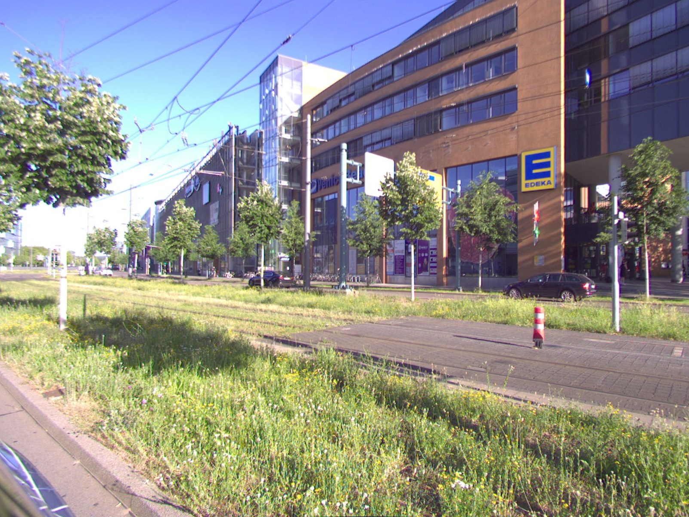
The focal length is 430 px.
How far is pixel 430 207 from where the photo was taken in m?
17.2

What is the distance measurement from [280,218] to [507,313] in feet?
50.3

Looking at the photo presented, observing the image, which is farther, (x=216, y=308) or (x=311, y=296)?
(x=311, y=296)

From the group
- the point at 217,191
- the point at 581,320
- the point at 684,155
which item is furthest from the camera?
the point at 217,191

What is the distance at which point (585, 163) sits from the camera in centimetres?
3355

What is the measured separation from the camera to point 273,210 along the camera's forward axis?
25.4 metres

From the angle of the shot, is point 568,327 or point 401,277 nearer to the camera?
point 568,327

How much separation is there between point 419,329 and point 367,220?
76.0 ft

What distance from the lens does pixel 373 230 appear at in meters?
35.0

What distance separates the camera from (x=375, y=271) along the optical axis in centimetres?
4540

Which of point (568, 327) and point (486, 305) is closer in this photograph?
point (568, 327)

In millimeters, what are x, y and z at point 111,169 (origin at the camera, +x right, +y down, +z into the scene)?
(-5187, -1938, 9842)

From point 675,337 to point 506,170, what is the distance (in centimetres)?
2654

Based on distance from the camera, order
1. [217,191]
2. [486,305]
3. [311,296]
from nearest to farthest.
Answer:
[486,305] < [311,296] < [217,191]

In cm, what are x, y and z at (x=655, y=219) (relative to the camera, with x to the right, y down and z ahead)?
(1627, -200, 2167)

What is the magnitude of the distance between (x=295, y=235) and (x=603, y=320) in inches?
1325

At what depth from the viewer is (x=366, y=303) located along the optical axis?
18027 millimetres

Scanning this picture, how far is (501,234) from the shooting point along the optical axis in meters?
27.2

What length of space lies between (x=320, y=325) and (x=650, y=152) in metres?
19.7

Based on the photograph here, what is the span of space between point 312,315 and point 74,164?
8301 millimetres

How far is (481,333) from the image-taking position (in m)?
10.8

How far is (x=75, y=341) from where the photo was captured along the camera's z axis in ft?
25.0

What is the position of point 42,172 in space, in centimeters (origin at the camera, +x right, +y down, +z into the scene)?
(-585, -162, 863)
